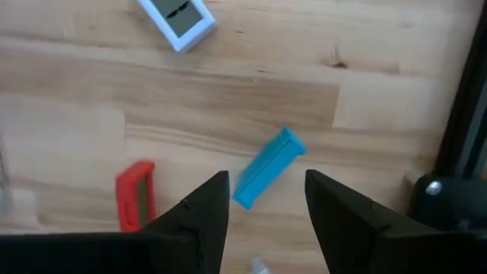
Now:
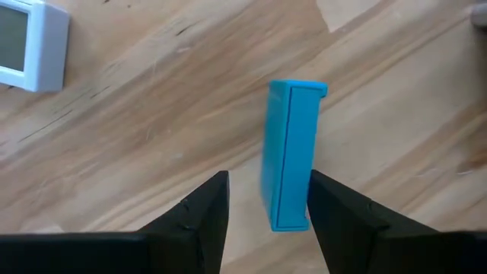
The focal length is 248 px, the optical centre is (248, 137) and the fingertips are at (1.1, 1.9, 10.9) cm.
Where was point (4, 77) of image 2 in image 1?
[167, 32]
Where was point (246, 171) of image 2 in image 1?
[241, 160]
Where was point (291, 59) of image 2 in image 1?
[302, 124]
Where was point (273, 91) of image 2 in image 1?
[282, 133]
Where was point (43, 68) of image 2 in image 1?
[188, 44]
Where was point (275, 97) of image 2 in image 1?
[281, 136]
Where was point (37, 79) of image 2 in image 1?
[182, 47]
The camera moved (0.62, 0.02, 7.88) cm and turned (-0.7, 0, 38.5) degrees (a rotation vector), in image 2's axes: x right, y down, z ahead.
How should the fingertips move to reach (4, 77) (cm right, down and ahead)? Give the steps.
In image 1: (167, 32)
Lens distortion: small
With the camera's turn undone = (167, 32) rotated by (0.7, 0, -38.5) degrees = (118, 102)
Parallax in x = 118 - 4 = 114 px
Pixels from centre = 118 - 248 = -130 px
Depth = (focal length * move right - pixels from centre * move ahead) / parallax = (248 * 0.62 - (-130) * 7.88) / 114 = (153.76 - (-1024.4)) / 114 = 1178.16 / 114 = 10.3 cm
Right of the camera ≈ -10.3 cm
Down from the camera ≈ -2.5 cm
From the fingertips = (right, down, depth) - fingertips = (-10.3, -2.5, 10.3) - (1.1, 1.9, 10.9) = (-11.4, -4.4, -0.6) cm
Is that point where the fingertips would close? no
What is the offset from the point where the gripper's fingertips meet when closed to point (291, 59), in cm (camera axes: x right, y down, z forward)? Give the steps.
In image 1: (302, 124)
Lens distortion: small
With the camera's turn undone = (302, 124) rotated by (0.7, 0, -38.5) degrees = (281, 90)
Parallax in y = 90 - 59 = 31 px
Pixels from centre = 90 - 137 = -47 px
Depth = (focal length * move down - pixels from centre * move ahead) / parallax = (248 * 0.02 - (-47) * 7.88) / 31 = (4.96 - (-370.36)) / 31 = 375.32 / 31 = 12.1 cm
Right of the camera = (x - centre x) * depth / focal length = (291 - 248) * 12.1 / 248 = 2.1 cm
Down from the camera = (y - centre y) * depth / focal length = (59 - 137) * 12.1 / 248 = -3.8 cm
From the fingertips = (right, down, depth) - fingertips = (2.1, -3.8, 12.1) - (1.1, 1.9, 10.9) = (1.0, -5.7, 1.2) cm
Is that point where the fingertips would close? no
